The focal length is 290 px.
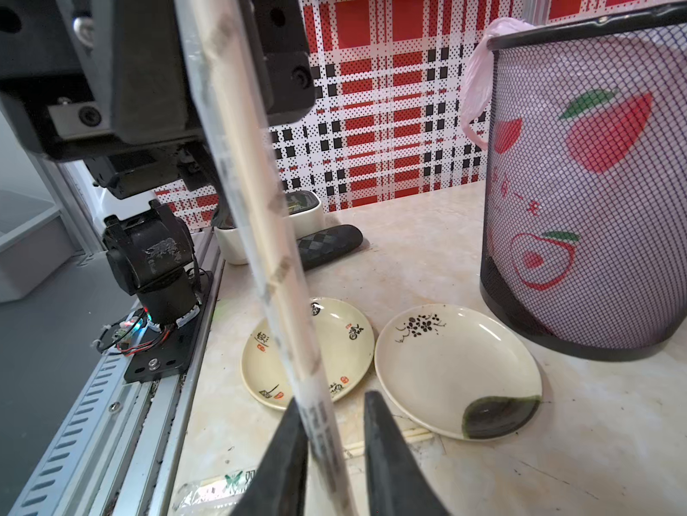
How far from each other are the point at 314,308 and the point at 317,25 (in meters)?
0.511

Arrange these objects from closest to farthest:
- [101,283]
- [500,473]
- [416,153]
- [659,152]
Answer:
[659,152]
[500,473]
[101,283]
[416,153]

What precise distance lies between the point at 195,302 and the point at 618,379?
48.7 centimetres

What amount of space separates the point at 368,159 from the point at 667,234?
0.544m

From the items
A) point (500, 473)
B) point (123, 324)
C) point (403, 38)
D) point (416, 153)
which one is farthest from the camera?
point (416, 153)

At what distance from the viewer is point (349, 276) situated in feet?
1.523

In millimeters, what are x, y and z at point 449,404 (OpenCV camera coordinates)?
(98, 127, 274)

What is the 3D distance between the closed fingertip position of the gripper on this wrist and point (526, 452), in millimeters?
229

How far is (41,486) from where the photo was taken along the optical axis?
0.806ft

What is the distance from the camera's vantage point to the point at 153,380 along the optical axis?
1.081ft

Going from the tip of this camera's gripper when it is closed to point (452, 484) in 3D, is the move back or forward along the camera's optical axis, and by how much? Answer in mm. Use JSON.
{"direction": "forward", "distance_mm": 130}

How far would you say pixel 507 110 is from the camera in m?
0.267

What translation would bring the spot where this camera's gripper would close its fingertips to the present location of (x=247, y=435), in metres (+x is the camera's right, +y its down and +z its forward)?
(-0.088, 0.106, 0.173)

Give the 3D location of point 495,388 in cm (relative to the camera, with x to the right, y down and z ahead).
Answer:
(14.3, 11.5, 28.1)

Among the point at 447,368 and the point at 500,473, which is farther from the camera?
the point at 447,368

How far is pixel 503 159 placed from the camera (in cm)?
28.6

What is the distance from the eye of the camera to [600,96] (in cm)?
20.3

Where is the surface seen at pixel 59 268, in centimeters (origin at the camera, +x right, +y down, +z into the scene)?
(-58.7, 1.9, 57.3)

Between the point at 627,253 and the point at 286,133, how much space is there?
0.580 metres

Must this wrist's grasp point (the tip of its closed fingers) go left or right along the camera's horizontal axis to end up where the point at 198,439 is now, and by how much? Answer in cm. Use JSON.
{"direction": "left", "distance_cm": 13.6}

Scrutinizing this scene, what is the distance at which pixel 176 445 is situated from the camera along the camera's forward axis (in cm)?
26.7

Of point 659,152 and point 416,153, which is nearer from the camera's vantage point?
point 659,152

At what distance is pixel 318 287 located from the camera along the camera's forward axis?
0.446 meters

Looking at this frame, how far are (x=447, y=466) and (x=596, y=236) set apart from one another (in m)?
0.214

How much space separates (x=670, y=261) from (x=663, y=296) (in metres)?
0.035

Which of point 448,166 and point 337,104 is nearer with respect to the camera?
point 337,104

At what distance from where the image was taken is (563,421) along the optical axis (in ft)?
0.845
